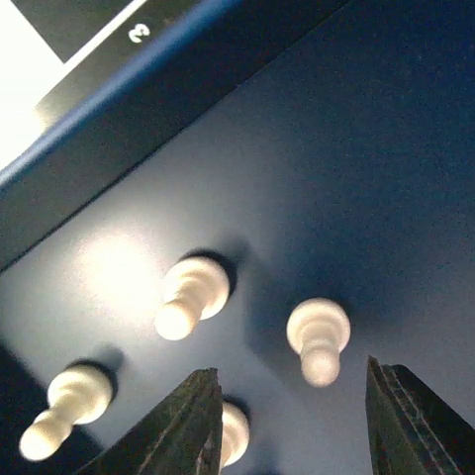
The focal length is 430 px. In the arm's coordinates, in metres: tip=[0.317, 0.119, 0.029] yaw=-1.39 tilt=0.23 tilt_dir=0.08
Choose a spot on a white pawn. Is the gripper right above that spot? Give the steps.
White pawn: pixel (81, 385)
Going straight down, the gripper lands at: (302, 348)
Gap right in the image ~ -0.061 m
Gap up in the image ~ -0.008 m
Image right, in the arm's axes = (cos(yaw), sin(yaw)) = (cos(-1.39), sin(-1.39)) = (0.180, -0.984)
Image up, in the arm's axes = (-sin(yaw), cos(yaw)) = (0.984, 0.180)
Move = gap right * image right + gap up * image up = -0.061 * (0.180, -0.984) + (-0.008) * (0.984, 0.180) = (-0.019, 0.059) m
Goal = tip + move = (0.317, 0.119) + (-0.019, 0.059) = (0.298, 0.178) m
Length of the move = sqrt((-0.019)**2 + 0.059**2) = 0.062 m
Lined up (within 0.02 m)? 0.062 >= 0.02, so no
